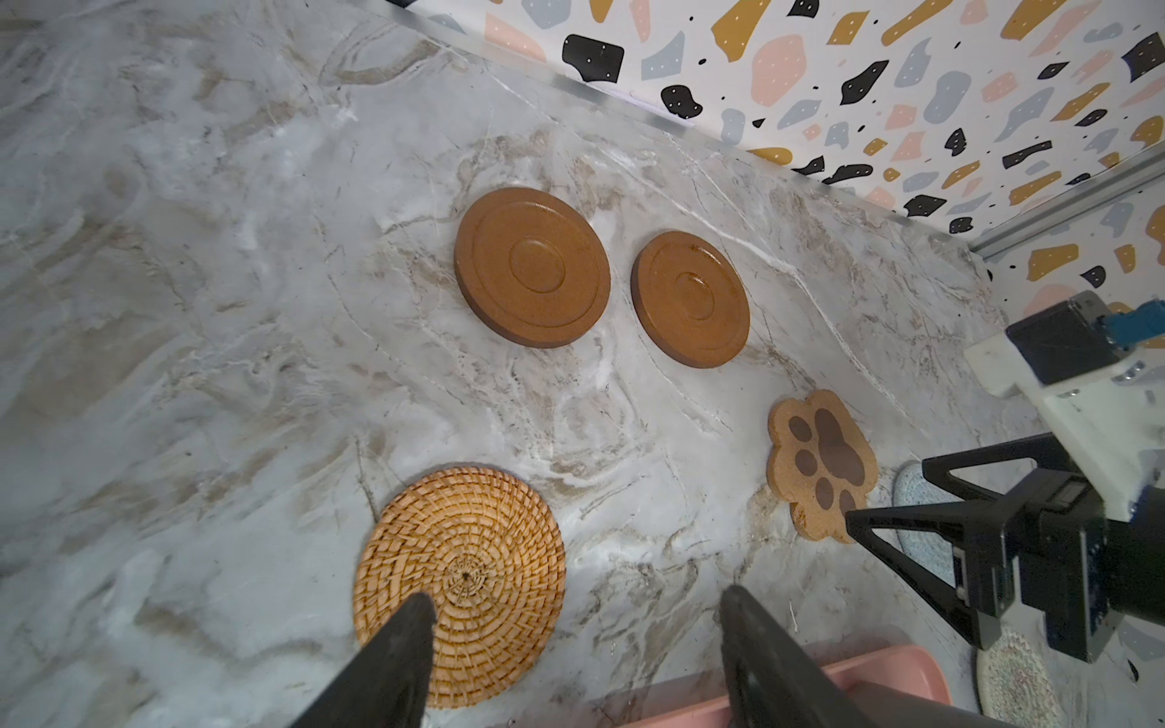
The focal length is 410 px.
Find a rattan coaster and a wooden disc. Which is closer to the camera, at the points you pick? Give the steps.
Rattan coaster: at (467, 539), depth ≈ 21.5 cm
Wooden disc: at (531, 266), depth ≈ 27.7 cm
Compare the depths: 21.5 < 27.7
Closer: rattan coaster
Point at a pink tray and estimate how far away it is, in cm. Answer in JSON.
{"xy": [904, 668], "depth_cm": 30.8}
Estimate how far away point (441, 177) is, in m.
0.276
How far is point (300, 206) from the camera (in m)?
0.234
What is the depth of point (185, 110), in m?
0.225
